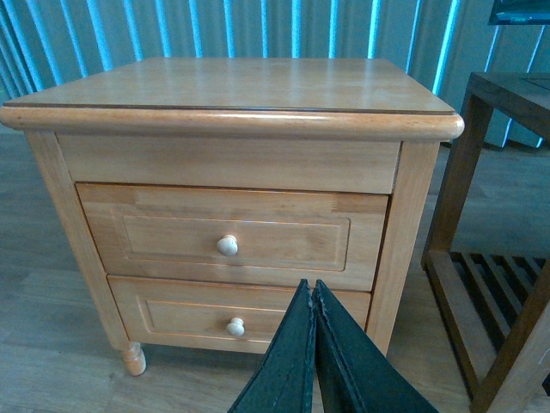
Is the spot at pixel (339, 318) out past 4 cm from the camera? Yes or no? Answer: Yes.
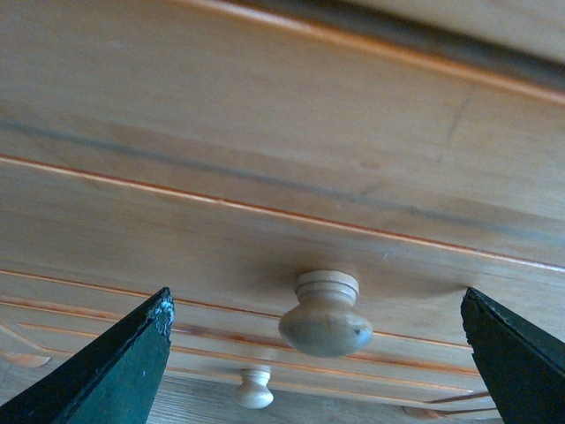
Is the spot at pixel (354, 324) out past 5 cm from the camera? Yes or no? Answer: Yes.
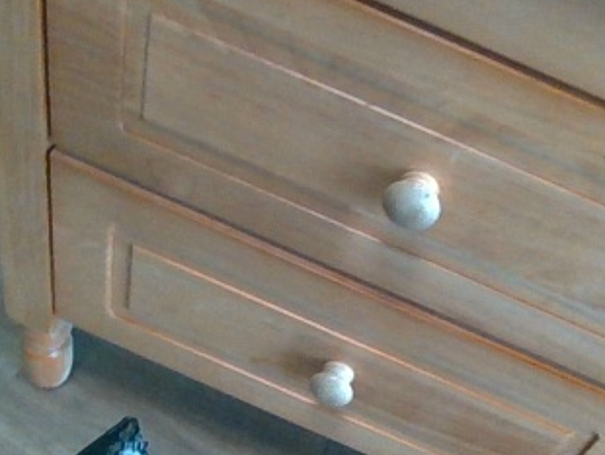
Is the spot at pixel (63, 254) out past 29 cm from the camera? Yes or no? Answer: Yes.
